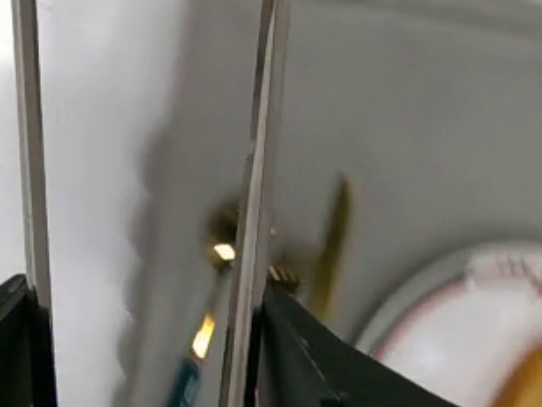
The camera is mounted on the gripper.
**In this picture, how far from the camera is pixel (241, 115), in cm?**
Estimated at 38.1 centimeters.

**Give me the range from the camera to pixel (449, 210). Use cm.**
I'd say 43.6 centimeters.

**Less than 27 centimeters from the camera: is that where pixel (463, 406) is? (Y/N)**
N

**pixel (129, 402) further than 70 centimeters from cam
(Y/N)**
N

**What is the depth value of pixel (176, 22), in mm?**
Pixel (176, 22) sits about 364 millimeters away.

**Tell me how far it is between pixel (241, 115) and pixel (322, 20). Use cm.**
Approximately 6.7 centimeters.

